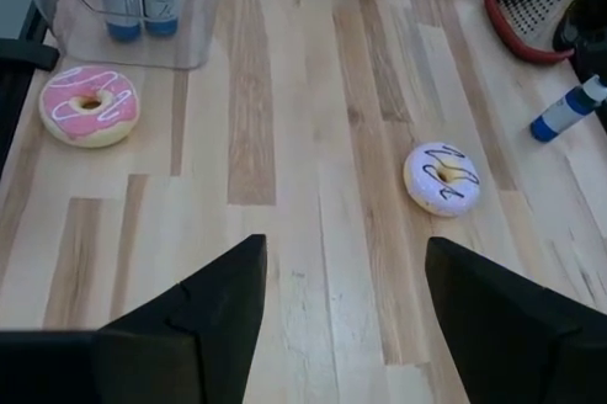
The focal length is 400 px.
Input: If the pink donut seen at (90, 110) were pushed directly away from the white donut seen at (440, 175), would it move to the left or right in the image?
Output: left
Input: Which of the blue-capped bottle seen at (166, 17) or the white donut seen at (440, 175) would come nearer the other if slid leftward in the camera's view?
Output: the white donut
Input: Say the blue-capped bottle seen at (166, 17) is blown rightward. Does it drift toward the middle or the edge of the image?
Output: the middle
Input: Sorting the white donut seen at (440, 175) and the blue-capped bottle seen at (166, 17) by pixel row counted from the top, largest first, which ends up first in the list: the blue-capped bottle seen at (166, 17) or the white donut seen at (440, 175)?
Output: the white donut
